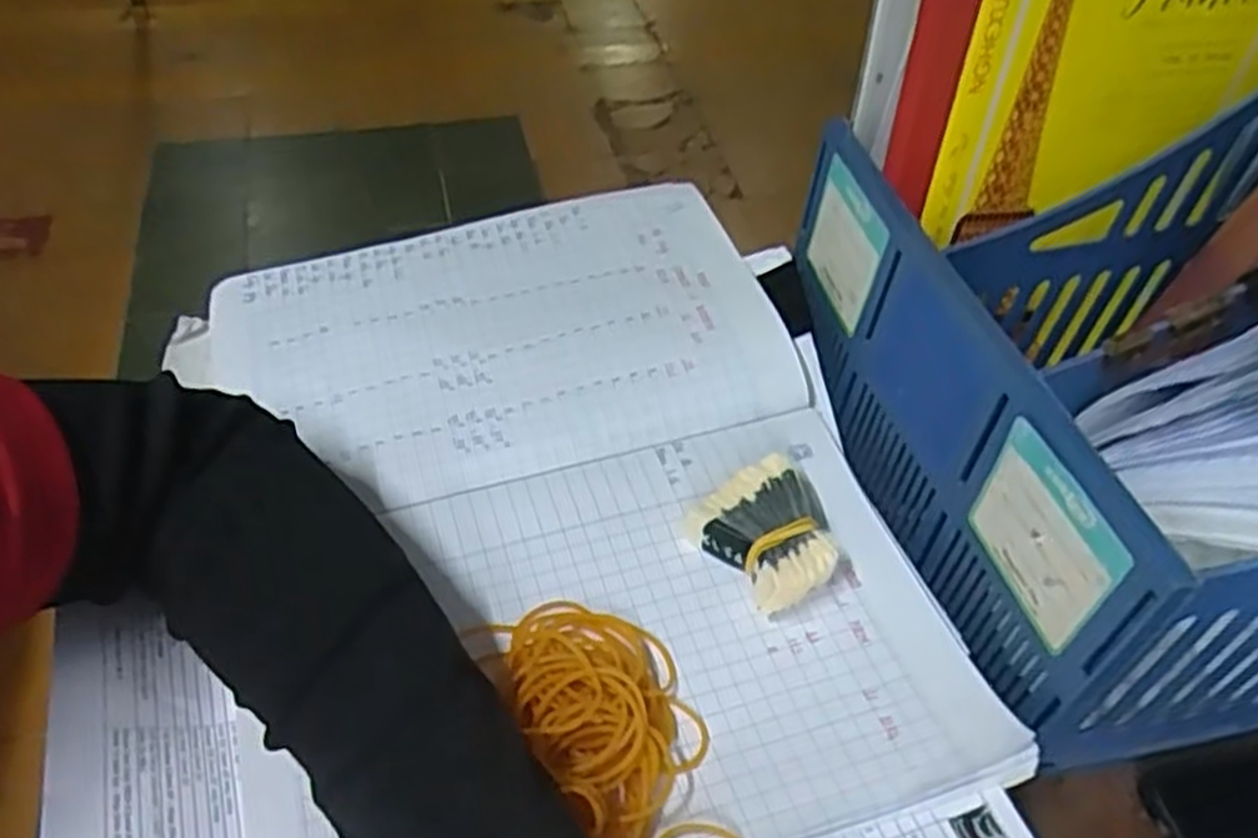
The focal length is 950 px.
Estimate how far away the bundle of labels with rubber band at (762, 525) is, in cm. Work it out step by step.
Endpoints: (725, 480), (813, 593)
Physical size ≈ 5.4 cm
Size in pixels = √((813 - 725)² + (593 - 480)²) = 143 px
Distance from the camera = focal length · physical size / size in pixels = 950 · 5.4 / 143 = 35.9 cm
